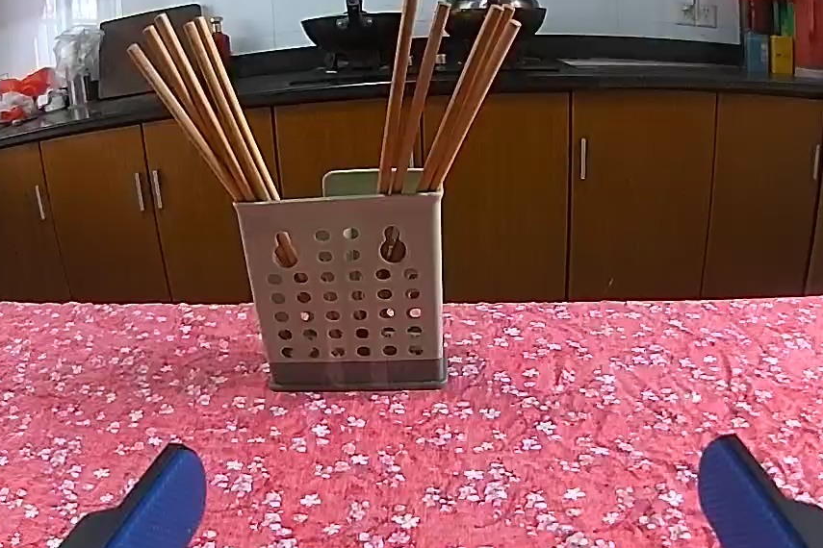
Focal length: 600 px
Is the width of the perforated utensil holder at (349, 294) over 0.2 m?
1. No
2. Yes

1.

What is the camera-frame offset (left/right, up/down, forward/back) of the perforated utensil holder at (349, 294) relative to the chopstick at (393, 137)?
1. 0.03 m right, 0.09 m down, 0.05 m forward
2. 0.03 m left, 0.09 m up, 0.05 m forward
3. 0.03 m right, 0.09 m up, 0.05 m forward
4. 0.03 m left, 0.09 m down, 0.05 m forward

4.

